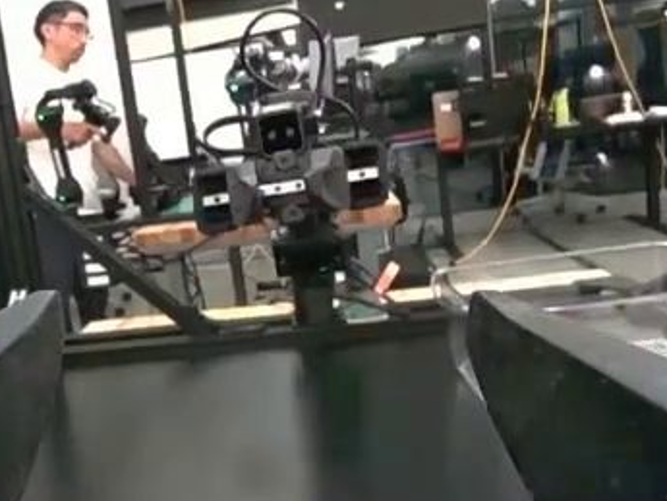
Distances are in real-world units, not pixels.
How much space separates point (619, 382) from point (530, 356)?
0.055ft

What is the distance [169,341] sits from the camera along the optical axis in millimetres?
780

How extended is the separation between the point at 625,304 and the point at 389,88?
160.12 inches

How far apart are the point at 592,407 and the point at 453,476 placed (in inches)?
16.75

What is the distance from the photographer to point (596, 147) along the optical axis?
4911 mm

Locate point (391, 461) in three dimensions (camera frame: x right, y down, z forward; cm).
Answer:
(4.1, 16.2, 50.8)

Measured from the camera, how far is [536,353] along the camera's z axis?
9.5 cm

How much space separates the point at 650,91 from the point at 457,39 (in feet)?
4.735

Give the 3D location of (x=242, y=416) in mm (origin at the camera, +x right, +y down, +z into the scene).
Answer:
(-88, 157, 599)

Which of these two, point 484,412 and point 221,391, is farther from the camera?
point 221,391

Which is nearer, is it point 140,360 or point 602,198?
point 140,360

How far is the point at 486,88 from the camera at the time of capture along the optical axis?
4629 millimetres

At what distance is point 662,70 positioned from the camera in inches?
191.09

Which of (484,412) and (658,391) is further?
(484,412)

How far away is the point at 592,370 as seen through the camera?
8.5cm

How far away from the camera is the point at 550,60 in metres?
4.727

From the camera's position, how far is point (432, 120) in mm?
4711

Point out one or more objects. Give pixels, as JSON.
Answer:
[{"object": "person", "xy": [64, 37]}]
